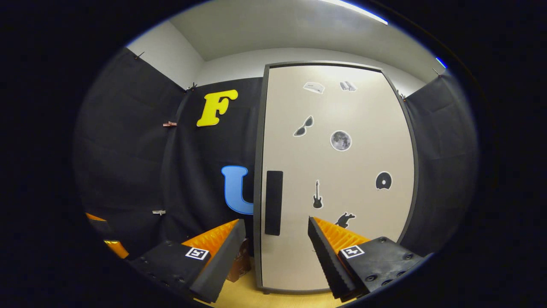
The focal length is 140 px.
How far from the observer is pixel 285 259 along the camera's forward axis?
24.5cm

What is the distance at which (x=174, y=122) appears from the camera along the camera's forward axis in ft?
2.73

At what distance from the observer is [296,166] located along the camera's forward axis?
281mm

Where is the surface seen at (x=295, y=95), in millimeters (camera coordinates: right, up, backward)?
(54, 179, -310)

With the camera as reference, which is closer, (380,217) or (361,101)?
(380,217)

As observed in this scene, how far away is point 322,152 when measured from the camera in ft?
0.89

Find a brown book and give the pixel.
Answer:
(241, 265)

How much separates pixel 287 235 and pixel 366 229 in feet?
0.60

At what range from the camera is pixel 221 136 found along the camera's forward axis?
0.83 m

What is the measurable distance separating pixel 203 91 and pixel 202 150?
1.945ft

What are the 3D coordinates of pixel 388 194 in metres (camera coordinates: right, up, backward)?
(0.252, -0.093, -0.215)

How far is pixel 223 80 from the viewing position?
106.3cm

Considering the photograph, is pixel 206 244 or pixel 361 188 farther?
pixel 361 188

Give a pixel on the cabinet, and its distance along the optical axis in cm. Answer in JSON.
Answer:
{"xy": [342, 179], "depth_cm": 25.3}

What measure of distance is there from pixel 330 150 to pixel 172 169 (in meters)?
1.01

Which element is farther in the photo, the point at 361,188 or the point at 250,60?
the point at 250,60

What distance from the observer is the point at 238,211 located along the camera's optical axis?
29.57 inches

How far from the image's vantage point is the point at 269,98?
1.071ft

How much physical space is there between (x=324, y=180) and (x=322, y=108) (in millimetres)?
188
